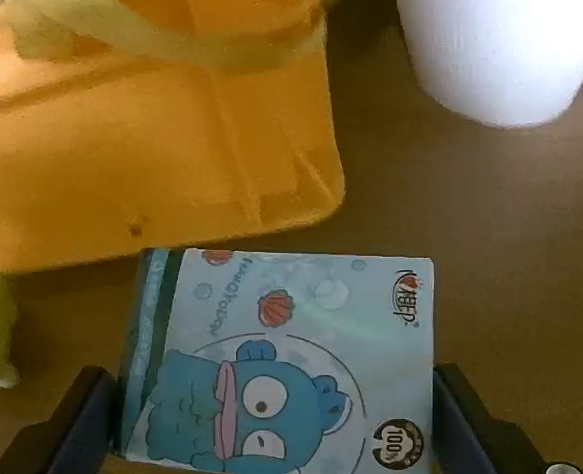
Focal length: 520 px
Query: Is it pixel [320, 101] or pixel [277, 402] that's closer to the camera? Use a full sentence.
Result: Looking at pixel [320, 101] and pixel [277, 402], the camera sits closer to pixel [277, 402].
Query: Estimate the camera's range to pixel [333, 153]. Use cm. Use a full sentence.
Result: The picture puts pixel [333, 153] at a depth of 22.6 centimeters.
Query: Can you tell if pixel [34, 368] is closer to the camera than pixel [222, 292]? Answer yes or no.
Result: No
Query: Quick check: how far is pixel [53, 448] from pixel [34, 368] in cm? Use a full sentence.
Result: Taking depth into account, pixel [53, 448] and pixel [34, 368] are 15.5 centimeters apart.
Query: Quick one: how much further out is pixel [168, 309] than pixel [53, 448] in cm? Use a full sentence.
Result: The camera's distance to pixel [168, 309] is greater than its distance to pixel [53, 448] by 3.2 centimeters.
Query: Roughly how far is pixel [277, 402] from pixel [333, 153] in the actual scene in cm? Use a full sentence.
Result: The estimated distance from pixel [333, 153] to pixel [277, 402] is 15.0 centimeters.
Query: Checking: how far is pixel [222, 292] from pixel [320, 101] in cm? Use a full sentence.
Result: The 3D distance between pixel [222, 292] and pixel [320, 101] comes to 12.6 centimeters.
